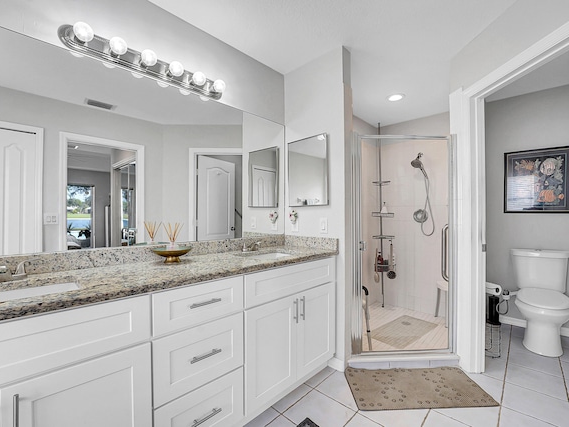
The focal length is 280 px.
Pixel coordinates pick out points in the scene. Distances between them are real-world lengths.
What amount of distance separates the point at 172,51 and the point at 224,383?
1958 millimetres

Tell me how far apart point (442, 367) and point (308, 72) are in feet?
8.40

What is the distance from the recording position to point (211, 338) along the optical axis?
1321mm

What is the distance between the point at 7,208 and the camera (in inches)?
48.8

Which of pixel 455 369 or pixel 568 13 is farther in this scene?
pixel 455 369

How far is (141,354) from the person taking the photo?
109 centimetres

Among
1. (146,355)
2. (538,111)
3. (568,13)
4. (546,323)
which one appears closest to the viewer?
(146,355)

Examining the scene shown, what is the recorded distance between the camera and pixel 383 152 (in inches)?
95.4

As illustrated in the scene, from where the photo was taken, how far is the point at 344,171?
2090 mm

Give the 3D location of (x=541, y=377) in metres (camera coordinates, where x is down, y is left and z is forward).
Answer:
(1.17, -1.84, 2.04)

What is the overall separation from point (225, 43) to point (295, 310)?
195 centimetres

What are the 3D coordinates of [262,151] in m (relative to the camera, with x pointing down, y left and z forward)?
(-0.52, 0.19, 2.38)

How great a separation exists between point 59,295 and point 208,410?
0.86 metres

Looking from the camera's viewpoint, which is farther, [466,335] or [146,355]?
[466,335]

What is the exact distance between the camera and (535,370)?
213 cm

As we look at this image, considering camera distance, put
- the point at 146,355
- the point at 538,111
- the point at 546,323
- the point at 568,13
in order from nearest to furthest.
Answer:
the point at 146,355
the point at 568,13
the point at 546,323
the point at 538,111

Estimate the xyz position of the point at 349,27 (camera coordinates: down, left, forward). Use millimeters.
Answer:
(-1252, -437, 1902)

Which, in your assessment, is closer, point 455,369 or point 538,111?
point 455,369

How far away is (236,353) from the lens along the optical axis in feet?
4.67

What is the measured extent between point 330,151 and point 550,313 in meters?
2.16

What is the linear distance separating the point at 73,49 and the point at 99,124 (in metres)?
0.36

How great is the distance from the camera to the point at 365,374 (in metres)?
2.08

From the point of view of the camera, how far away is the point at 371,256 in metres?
2.46
